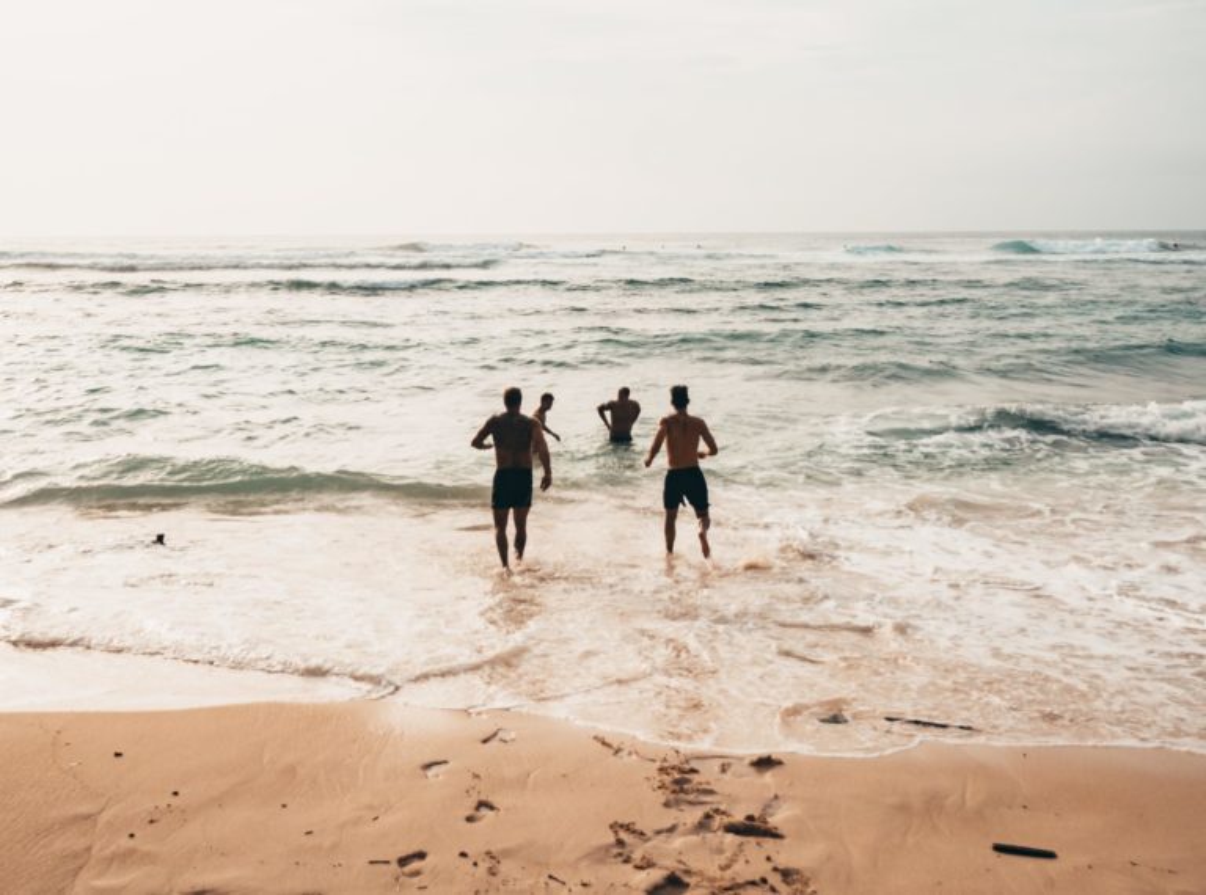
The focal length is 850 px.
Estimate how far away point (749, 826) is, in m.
3.73
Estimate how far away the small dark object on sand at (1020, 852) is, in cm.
364.1
